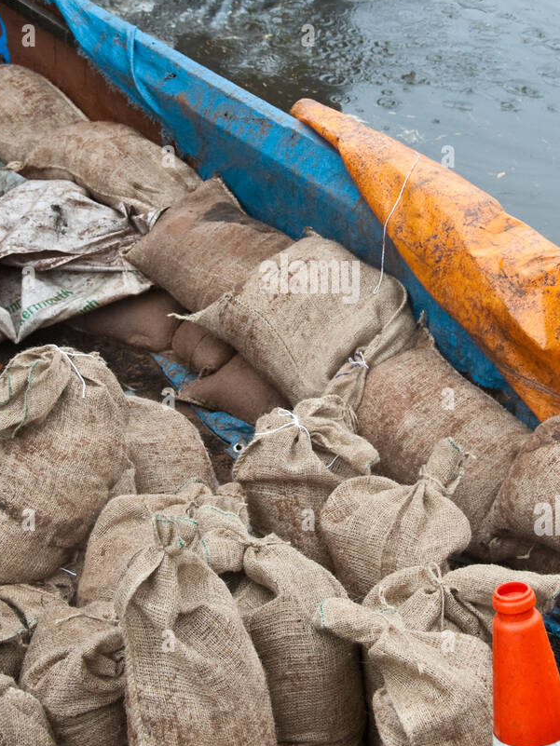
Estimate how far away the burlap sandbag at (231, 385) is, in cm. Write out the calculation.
Opposite edges: (178, 394), (284, 405)
True size ≈ 31.7 cm
Apparent size = √((284 - 178)² + (405 - 394)²) = 107 px
Focal length ≈ 1090 px
Distance = focal length × true size / apparent size = 1090 × 31.7 / 107 = 322.9 cm
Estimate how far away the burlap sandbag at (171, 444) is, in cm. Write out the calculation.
Opposite edges: (152, 400), (152, 494)
True size ≈ 23.9 cm
Apparent size = 494 - 400 = 94 px
Distance = focal length × true size / apparent size = 1090 × 23.9 / 94 = 277.1 cm
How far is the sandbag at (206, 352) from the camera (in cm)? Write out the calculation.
Opposite edges: (176, 328), (227, 363)
True size ≈ 18.9 cm
Apparent size = √((227 - 176)² + (363 - 328)²) = 62 px
Distance = focal length × true size / apparent size = 1090 × 18.9 / 62 = 332.3 cm
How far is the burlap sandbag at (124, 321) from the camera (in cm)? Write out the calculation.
Opposite edges: (71, 319), (168, 349)
True size ≈ 33.7 cm
Apparent size = √((168 - 71)² + (349 - 319)²) = 102 px
Distance = focal length × true size / apparent size = 1090 × 33.7 / 102 = 360.1 cm
